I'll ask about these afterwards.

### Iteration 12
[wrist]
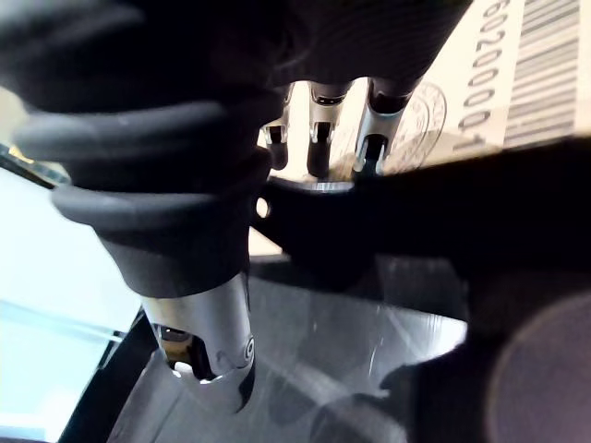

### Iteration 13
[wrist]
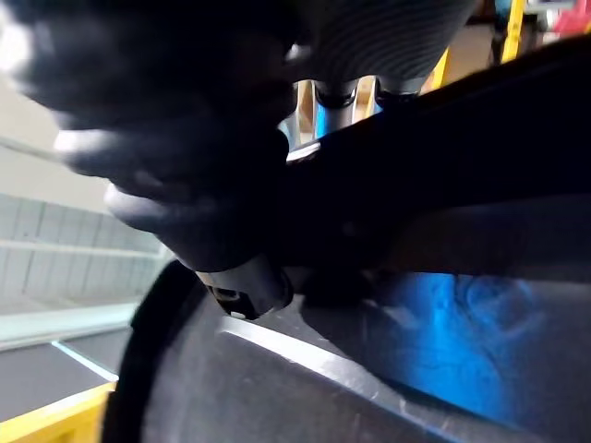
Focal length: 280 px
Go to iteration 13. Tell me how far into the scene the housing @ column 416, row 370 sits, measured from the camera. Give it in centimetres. 8.4 centimeters.
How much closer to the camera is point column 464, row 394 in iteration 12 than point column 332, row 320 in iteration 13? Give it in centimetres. 3.8 centimeters.
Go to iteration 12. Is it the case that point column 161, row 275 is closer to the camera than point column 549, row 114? Yes.
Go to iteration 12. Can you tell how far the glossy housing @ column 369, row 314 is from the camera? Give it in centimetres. 9.3 centimeters.
